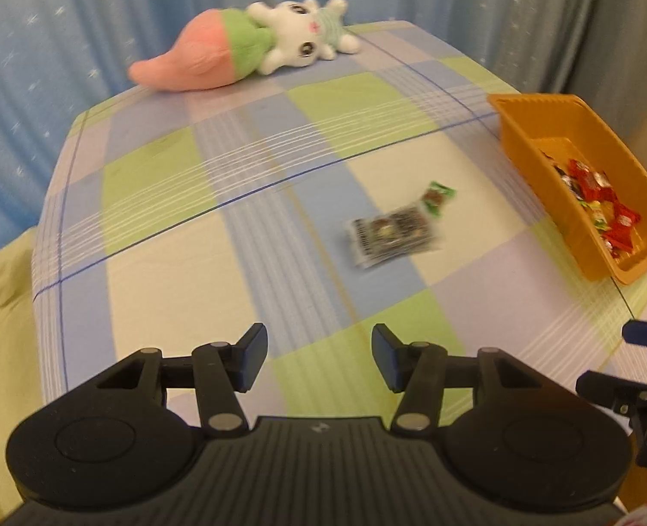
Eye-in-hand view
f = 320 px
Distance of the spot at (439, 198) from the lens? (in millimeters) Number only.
307
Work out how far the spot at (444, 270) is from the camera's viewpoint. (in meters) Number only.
0.283
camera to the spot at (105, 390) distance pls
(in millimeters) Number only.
63
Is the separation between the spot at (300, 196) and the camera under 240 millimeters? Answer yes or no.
No.
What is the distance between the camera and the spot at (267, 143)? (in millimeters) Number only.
376
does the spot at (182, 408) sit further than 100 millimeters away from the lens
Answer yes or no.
Yes.
